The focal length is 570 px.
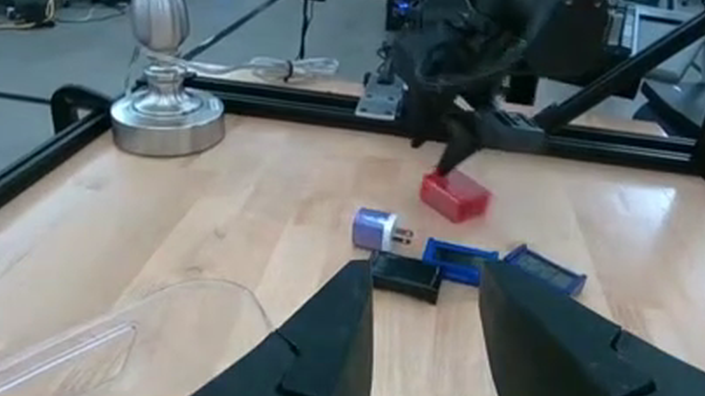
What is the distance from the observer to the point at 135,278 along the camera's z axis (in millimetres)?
446

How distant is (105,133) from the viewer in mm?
661

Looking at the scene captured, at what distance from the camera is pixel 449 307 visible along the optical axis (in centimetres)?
44.2

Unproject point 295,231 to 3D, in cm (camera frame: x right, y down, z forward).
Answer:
(-5.1, 3.0, 51.9)

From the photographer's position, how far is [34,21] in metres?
3.829

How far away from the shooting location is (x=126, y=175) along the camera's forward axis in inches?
22.92

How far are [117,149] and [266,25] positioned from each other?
11.310 feet

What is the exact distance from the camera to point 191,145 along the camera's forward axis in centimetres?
63.0

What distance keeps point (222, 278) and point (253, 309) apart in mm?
45

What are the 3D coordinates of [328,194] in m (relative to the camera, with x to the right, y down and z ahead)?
(-0.023, -0.004, 0.580)

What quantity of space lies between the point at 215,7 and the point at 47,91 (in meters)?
1.718

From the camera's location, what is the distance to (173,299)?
0.430 meters

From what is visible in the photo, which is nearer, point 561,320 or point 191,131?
point 561,320

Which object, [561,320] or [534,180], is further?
[534,180]

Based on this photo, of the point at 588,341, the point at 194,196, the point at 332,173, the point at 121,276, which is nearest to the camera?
the point at 588,341

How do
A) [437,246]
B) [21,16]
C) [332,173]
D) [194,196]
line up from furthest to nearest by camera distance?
1. [21,16]
2. [332,173]
3. [194,196]
4. [437,246]

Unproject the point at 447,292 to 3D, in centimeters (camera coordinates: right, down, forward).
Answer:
(7.7, 7.6, 45.9)

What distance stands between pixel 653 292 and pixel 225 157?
1.461 ft

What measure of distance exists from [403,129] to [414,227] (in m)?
0.211

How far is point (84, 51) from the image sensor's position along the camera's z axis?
3.441m

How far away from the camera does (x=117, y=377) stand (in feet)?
1.195

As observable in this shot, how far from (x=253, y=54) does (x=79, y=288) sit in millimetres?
3095

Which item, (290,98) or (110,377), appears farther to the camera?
(290,98)
